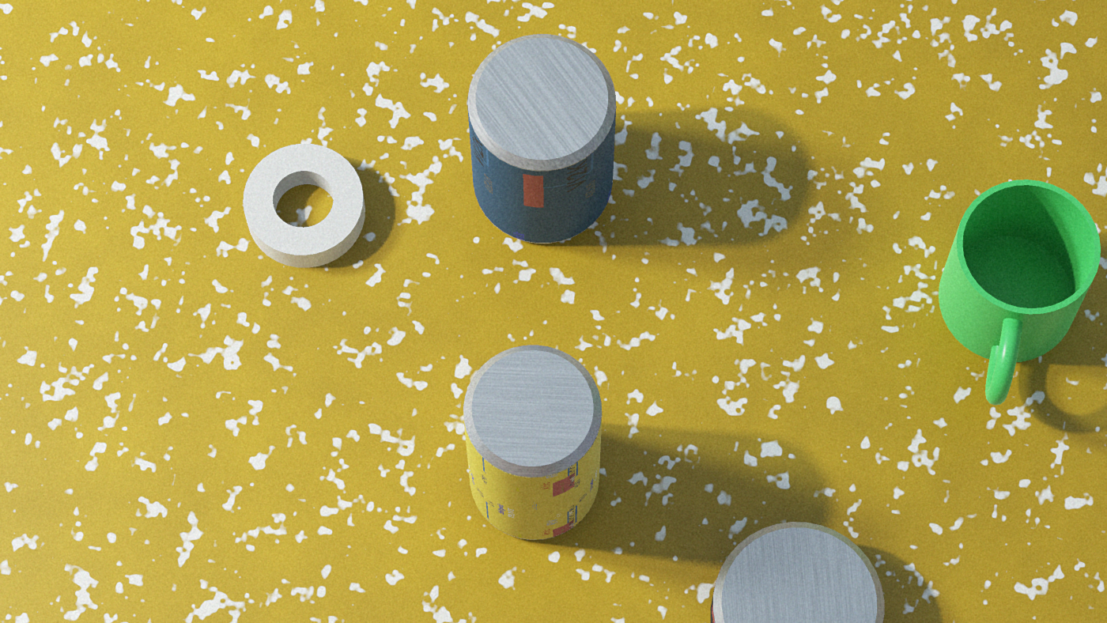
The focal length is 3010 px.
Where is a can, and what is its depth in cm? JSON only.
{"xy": [533, 441], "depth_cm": 142.2}
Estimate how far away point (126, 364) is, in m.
1.564
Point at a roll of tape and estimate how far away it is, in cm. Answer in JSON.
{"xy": [292, 174], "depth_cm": 158.1}
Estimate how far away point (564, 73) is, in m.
1.498
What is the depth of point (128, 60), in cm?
162.1
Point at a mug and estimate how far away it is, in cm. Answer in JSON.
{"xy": [1019, 269], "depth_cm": 157.6}
